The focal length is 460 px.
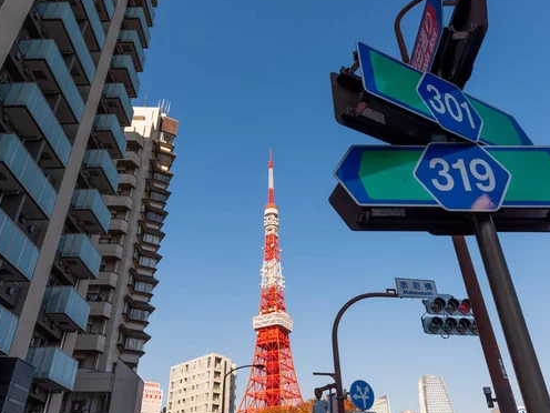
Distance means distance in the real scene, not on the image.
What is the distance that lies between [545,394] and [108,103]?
33753 millimetres

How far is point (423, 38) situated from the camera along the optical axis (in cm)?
448

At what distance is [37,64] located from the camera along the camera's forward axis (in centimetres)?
2213

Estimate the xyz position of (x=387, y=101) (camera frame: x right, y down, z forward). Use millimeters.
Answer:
(894, -833, 3622)

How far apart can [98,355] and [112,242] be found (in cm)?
948

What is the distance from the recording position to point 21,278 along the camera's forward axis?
20206 mm

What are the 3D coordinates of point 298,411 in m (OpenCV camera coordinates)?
(2.93, 25.22, 56.21)

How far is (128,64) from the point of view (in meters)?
33.5

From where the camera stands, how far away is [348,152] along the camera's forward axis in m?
3.72

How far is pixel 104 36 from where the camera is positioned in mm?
30029

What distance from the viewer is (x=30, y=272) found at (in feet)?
66.9

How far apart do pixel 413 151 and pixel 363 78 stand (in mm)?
760

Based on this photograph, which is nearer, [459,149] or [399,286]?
[459,149]

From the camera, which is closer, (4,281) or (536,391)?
(536,391)

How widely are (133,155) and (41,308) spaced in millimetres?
21768

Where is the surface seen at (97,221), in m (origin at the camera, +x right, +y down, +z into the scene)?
(-11.12, 0.93, 28.36)

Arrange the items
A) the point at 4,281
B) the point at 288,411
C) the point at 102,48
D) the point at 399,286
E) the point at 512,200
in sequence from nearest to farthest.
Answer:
the point at 512,200, the point at 399,286, the point at 4,281, the point at 102,48, the point at 288,411

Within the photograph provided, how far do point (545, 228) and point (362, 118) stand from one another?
6.04 ft

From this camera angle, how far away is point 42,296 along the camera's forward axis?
72.0ft

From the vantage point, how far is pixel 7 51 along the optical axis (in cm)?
1962

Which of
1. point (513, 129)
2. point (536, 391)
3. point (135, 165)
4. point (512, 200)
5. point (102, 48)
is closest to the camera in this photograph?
point (536, 391)

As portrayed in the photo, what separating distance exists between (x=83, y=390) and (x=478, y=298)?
100ft

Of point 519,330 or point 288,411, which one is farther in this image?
point 288,411
